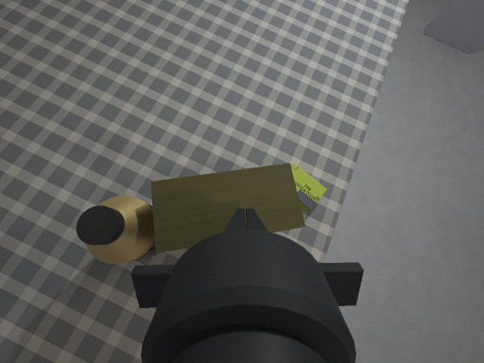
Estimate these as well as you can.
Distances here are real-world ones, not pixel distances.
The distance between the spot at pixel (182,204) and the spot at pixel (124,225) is 5.0cm.
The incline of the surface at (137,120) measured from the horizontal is 0°.
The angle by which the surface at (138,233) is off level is 55°.
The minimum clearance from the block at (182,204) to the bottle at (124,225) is 0.7cm.
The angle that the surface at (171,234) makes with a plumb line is 90°.
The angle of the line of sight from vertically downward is 17°.
